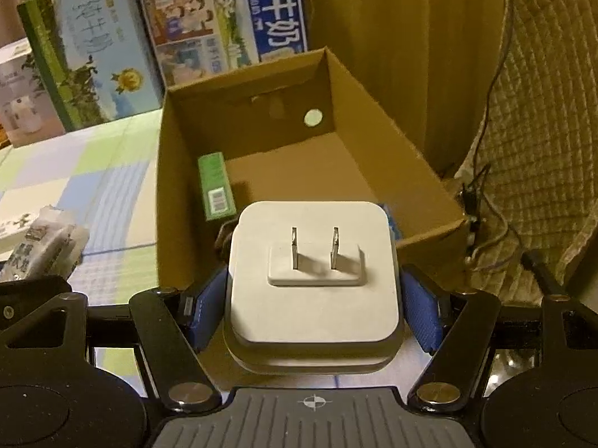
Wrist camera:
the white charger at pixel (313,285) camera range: 12 cm
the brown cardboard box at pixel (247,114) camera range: 55 cm
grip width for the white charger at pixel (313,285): 5 cm
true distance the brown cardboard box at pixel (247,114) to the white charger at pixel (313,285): 45 cm
